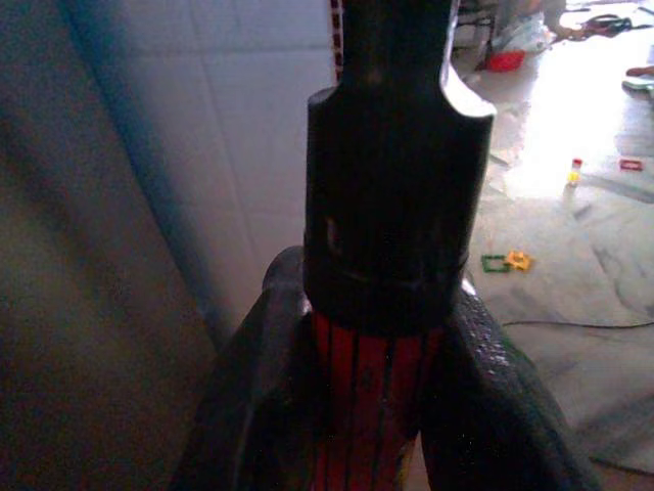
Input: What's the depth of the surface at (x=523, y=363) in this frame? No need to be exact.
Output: 60 millimetres
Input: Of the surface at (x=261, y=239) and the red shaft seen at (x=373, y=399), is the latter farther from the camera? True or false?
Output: false
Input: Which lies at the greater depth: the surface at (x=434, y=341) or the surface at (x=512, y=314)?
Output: the surface at (x=512, y=314)
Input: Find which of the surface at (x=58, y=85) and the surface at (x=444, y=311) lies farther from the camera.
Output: the surface at (x=58, y=85)
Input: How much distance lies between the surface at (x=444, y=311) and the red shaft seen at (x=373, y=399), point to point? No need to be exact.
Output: 18 millimetres
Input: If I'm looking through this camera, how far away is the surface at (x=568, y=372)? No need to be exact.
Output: 896 millimetres
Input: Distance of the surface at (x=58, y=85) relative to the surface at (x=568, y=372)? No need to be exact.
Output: 1027 millimetres
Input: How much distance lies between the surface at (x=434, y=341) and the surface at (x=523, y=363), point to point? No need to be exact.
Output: 13 millimetres
